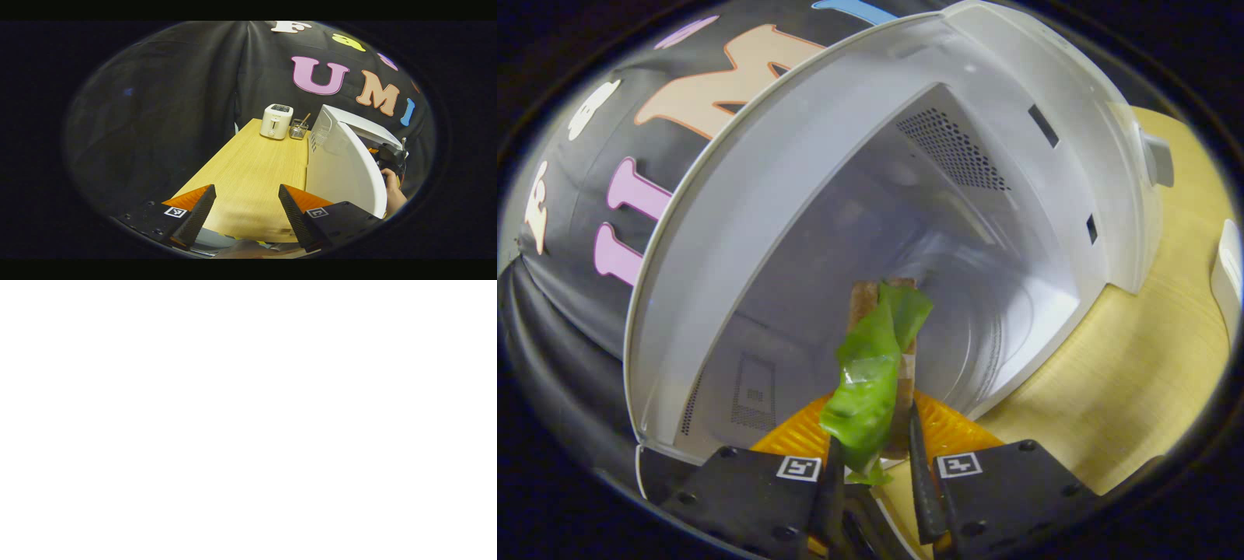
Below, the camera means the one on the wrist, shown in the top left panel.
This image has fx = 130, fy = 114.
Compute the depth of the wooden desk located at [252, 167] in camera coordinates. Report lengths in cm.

about 41.9 cm

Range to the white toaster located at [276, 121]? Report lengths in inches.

about 19.6 in

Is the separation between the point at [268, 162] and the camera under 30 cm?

no

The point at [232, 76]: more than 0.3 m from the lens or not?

yes

